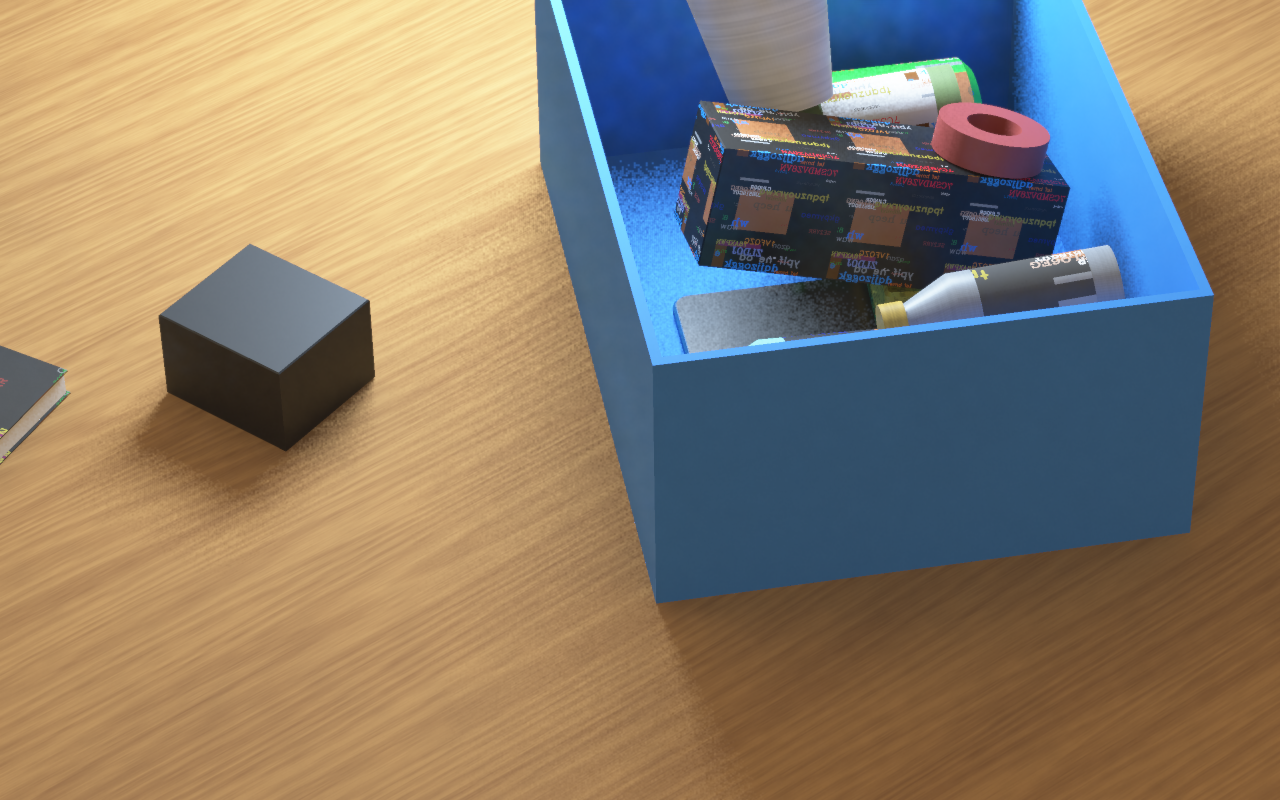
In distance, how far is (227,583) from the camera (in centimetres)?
226.4

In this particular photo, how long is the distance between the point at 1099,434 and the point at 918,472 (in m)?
0.10

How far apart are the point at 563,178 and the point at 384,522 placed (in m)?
0.26

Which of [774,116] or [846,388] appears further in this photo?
[774,116]

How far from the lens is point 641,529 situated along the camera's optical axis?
2.27 meters

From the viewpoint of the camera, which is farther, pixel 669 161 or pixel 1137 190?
pixel 669 161

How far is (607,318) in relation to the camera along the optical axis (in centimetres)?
230.4

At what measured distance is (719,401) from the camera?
2161 millimetres

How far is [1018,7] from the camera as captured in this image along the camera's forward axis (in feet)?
8.24

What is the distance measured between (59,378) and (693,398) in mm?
420

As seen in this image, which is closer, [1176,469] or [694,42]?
[1176,469]

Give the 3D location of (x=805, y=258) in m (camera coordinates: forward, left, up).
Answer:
(2.318, -0.093, 0.079)

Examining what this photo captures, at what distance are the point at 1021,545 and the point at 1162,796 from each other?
193 millimetres

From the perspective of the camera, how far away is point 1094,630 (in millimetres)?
2227

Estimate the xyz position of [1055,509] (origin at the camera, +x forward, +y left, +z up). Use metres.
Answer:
(2.255, -0.227, -0.060)

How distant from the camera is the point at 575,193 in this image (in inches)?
93.74

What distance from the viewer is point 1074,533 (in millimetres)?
2269
